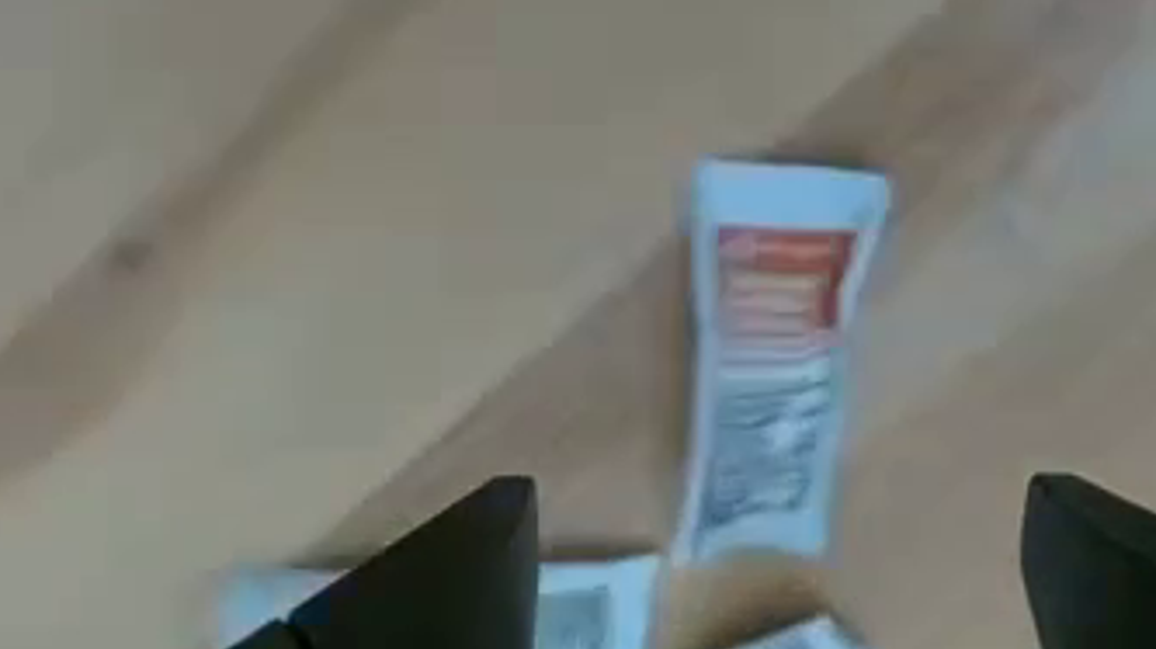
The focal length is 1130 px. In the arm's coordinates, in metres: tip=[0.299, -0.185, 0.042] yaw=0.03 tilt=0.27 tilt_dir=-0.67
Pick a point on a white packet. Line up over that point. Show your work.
White packet: at (789, 220)
Spot straight below the gripper: (689, 320)
Error right in the picture: about 0.012 m
Error up in the picture: about 0.012 m
Picture right, in the arm's axes = (cos(yaw), sin(yaw)) = (cos(0.03), sin(0.03)) = (1.000, 0.030)
Picture up, in the arm's axes = (-sin(yaw), cos(yaw)) = (-0.030, 1.000)
Move = error right * picture right + error up * picture up = 0.012 * (1.000, 0.030) + 0.012 * (-0.030, 1.000) = (0.012, 0.012) m
New position = tip + move = (0.299, -0.185) + (0.012, 0.012) = (0.311, -0.173) m
Length of the move = sqrt(0.012^2 + 0.012^2) = 0.017 m
Already lined up (within 0.02 m)? 0.017 < 0.02, so yes
